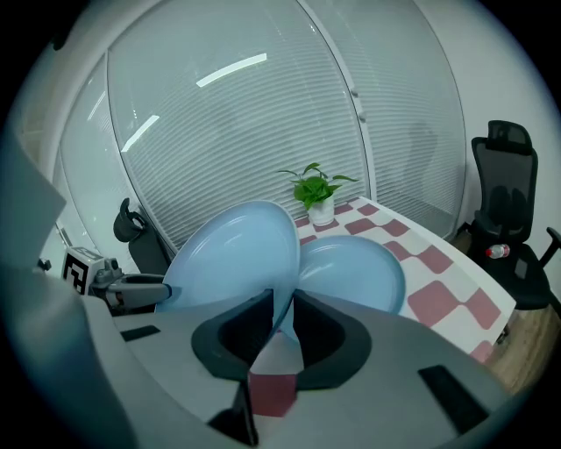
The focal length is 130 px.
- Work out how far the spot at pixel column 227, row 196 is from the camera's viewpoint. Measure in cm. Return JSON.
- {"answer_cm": 55.2}
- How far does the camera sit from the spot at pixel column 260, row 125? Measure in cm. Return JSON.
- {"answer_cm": 43.8}
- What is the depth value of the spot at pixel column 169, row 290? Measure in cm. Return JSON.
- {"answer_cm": 15.6}
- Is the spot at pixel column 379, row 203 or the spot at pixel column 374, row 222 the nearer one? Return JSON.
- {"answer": "spot at pixel column 374, row 222"}
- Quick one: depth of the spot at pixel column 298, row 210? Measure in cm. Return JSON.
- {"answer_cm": 59.5}
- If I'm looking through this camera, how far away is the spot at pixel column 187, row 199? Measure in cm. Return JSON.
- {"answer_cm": 54.3}
